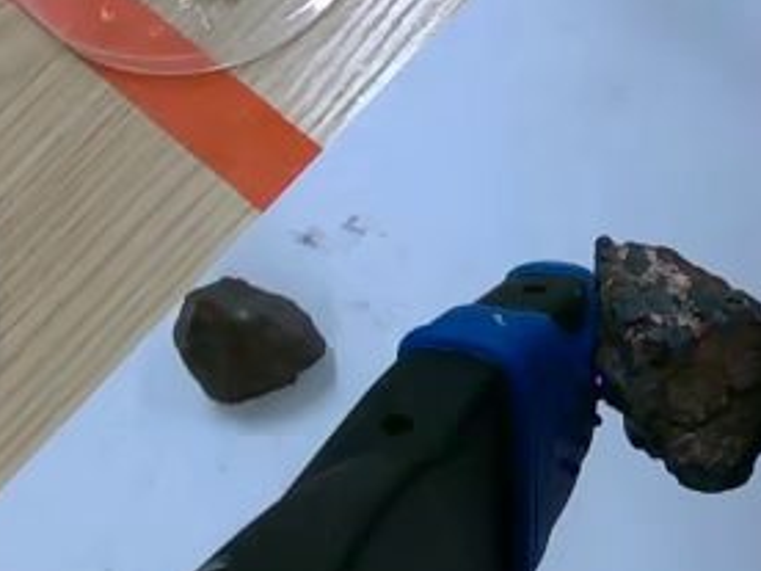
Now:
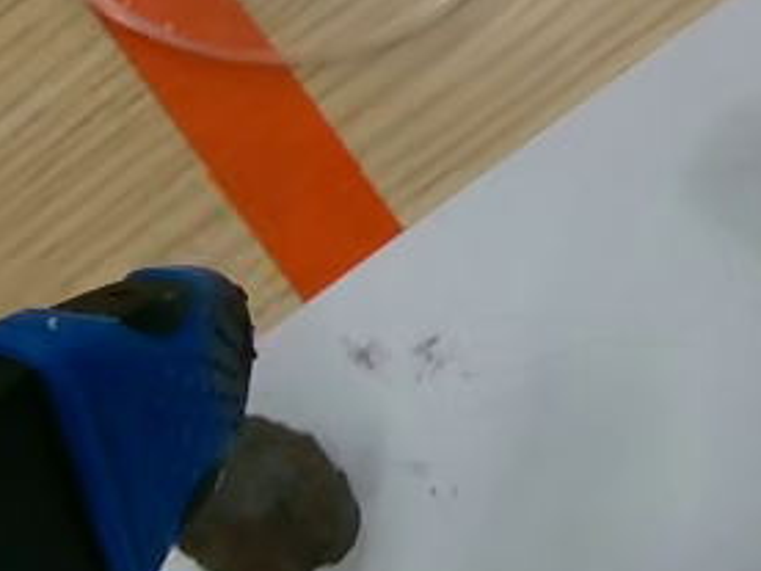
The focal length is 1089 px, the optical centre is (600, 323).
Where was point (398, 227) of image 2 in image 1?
[318, 149]
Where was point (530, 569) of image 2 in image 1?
hidden
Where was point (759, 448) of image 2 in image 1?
[601, 232]
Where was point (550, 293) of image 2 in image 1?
[430, 166]
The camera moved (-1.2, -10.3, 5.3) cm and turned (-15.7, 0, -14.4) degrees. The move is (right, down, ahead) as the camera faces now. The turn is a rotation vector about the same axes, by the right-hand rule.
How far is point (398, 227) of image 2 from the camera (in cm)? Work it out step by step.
Match in image 1: (318, 149)
Lens distortion: small
Without the rotation = (318, 149) rotated by (15.7, 0, 14.4) degrees = (388, -251)
Parallax in y = -251 − 227 = -478 px
Pixels from centre = -251 − 323 = -574 px
Depth = (focal length × move down − pixels from centre × move ahead) / parallax = (1089 × (-10.3) − (-574) × 5.3) / (-478) = (-11216.7 − (-3042.2)) / (-478) = -8174.5 / (-478) = 17.1 cm
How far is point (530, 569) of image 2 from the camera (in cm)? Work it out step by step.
Match in image 1: hidden, so can't triangulate
Depth ≈ 17.4 cm
